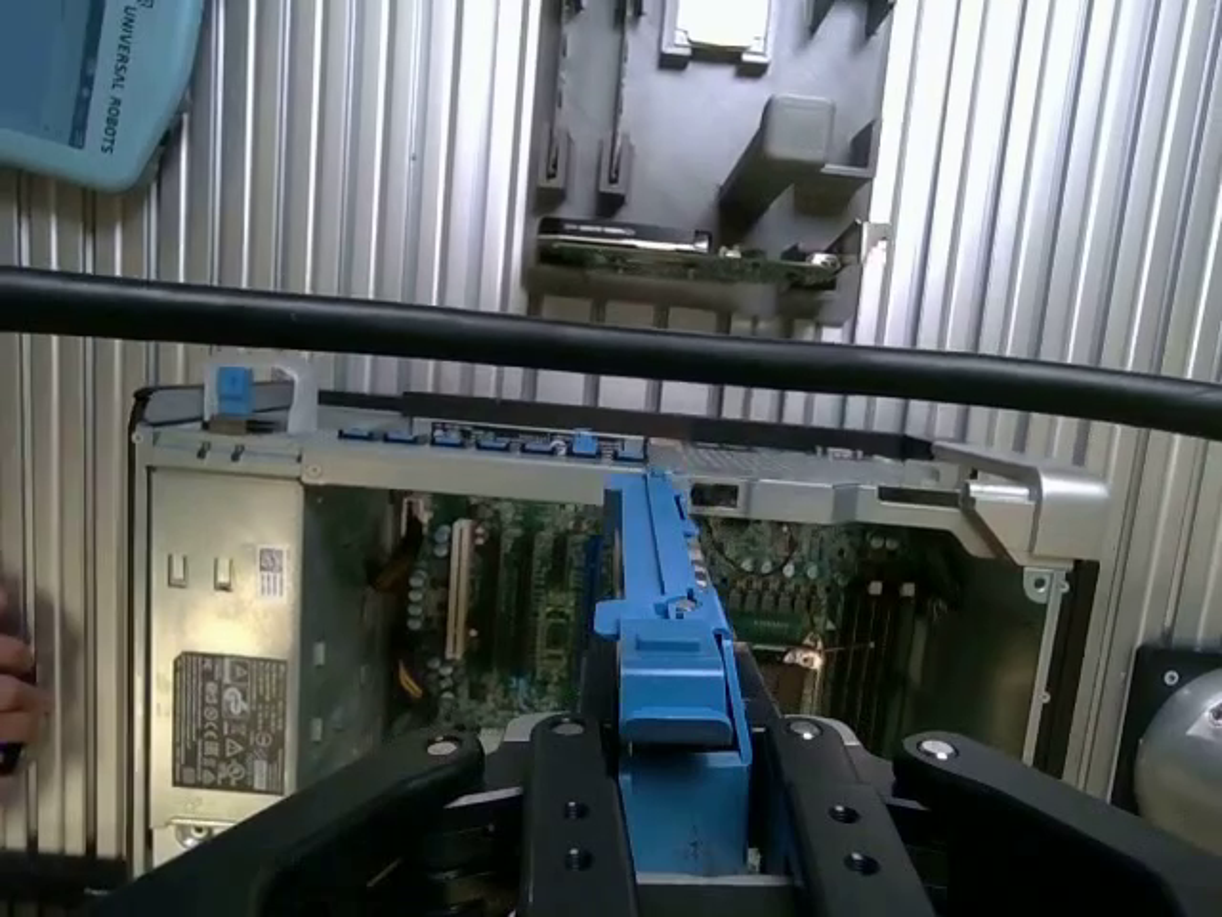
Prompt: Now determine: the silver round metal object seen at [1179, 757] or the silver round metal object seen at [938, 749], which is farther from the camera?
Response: The silver round metal object seen at [1179, 757].

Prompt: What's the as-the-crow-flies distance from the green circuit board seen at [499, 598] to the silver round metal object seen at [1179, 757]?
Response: About 45.3 centimetres.

